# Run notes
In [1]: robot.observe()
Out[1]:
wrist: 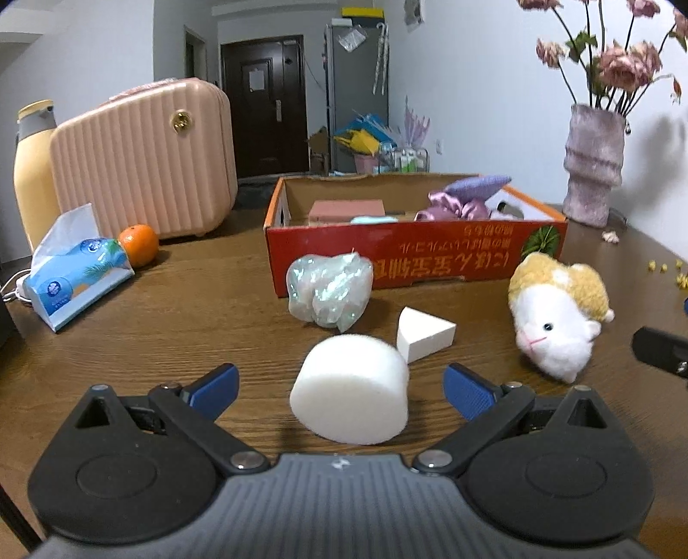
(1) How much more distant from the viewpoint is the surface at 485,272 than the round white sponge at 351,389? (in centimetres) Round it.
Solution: About 17 cm.
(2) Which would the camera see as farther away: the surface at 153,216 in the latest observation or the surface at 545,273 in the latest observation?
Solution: The surface at 153,216 in the latest observation.
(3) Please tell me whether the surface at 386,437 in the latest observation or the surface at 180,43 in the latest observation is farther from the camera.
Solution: The surface at 180,43 in the latest observation.
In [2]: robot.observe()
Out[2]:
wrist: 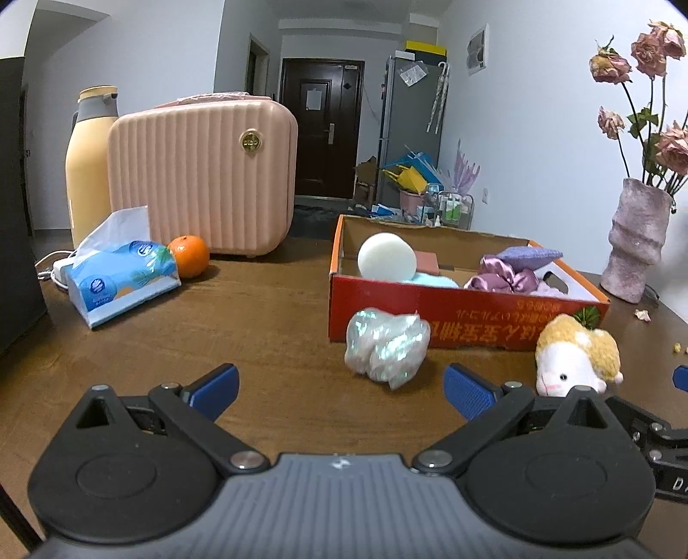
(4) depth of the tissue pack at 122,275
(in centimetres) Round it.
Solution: About 30 cm.
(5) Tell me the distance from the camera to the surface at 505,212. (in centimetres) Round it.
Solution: About 150 cm.
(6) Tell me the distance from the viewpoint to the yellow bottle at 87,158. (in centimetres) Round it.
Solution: About 39 cm.
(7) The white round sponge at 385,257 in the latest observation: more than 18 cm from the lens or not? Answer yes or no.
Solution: Yes.
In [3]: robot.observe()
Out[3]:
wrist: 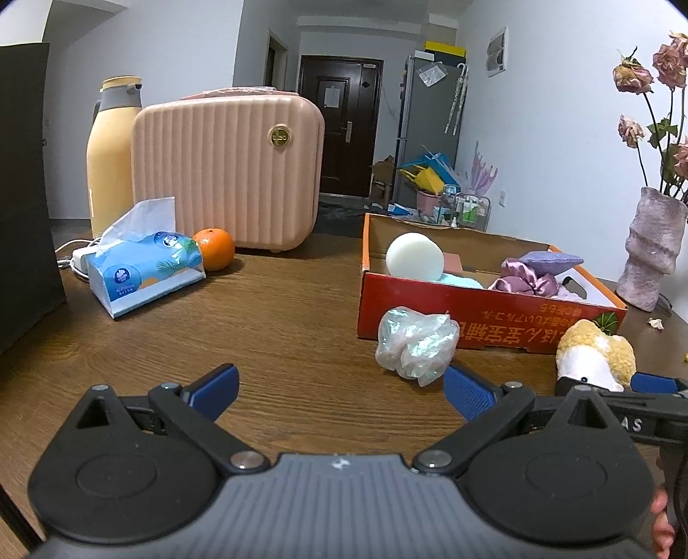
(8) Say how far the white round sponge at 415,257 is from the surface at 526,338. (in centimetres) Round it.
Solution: About 15 cm.
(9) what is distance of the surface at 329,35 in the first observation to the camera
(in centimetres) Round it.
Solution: About 224 cm.
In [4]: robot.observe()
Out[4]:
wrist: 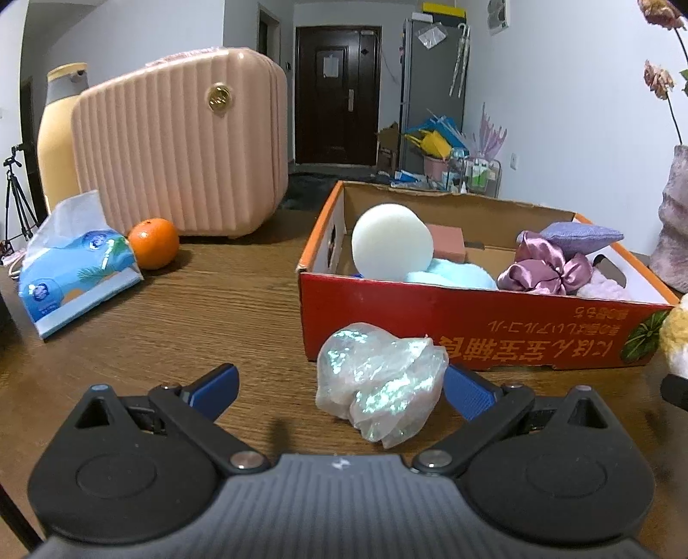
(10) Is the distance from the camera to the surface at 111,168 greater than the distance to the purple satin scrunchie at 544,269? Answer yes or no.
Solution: Yes.
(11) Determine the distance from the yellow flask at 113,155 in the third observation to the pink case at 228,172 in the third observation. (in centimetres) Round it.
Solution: About 24 cm.
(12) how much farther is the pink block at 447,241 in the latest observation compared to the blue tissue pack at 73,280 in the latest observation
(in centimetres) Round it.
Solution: About 10 cm.
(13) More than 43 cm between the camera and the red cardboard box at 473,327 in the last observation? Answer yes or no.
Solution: No.
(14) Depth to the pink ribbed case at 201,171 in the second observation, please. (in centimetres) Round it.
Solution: About 40 cm.
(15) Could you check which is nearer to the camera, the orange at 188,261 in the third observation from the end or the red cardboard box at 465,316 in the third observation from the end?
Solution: The red cardboard box.
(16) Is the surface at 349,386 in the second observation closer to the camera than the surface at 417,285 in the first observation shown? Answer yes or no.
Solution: Yes.
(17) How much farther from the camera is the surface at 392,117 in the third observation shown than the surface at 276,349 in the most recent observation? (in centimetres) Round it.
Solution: 394 cm.
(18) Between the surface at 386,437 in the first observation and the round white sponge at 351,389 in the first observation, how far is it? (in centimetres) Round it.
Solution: About 4 cm.
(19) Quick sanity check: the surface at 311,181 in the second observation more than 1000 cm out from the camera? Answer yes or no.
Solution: No.
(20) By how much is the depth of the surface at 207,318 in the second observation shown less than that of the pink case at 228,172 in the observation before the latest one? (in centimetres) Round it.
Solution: 9 cm.
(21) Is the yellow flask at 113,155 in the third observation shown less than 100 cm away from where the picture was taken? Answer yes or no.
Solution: Yes.
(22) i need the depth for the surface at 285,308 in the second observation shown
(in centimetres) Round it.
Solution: About 36 cm.
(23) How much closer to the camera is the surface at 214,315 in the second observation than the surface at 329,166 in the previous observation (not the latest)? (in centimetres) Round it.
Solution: 425 cm.
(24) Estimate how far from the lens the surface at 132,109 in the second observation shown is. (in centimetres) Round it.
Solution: About 213 cm.
